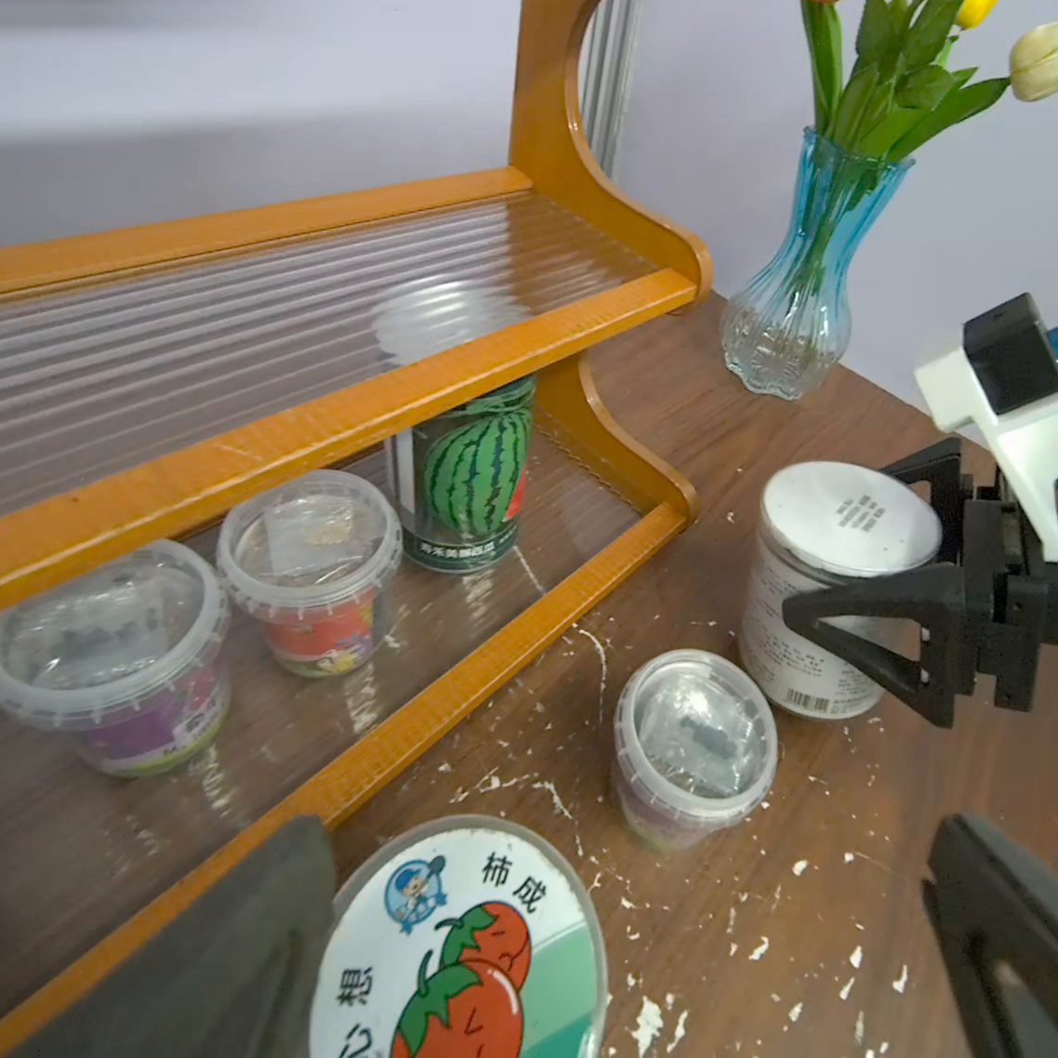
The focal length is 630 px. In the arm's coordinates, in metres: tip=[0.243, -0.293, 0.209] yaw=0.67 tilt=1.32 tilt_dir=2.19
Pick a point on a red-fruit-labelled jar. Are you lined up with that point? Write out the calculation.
Red-fruit-labelled jar: pixel (468, 947)
Spot straight below the gripper: (541, 1025)
Gap right in the picture ≈ -0.022 m
Gap up in the picture ≈ 0.015 m
Picture right, in the arm's axes = (cos(yaw), sin(yaw)) = (cos(0.67), sin(0.67)) = (0.784, 0.621)
Picture up, in the arm's axes = (-sin(yaw), cos(yaw)) = (-0.621, 0.784)
Move = gap right · picture right + gap up · picture up = -0.022 · (0.784, 0.621) + 0.015 · (-0.621, 0.784) = (-0.027, -0.002) m
Target = tip + move = (0.243, -0.293) + (-0.027, -0.002) = (0.216, -0.295) m
Distance to move = √((-0.027)² + (-0.002)²) = 0.027 m
Lined up (within 0.02 m)? 0.027 ≥ 0.02, so no
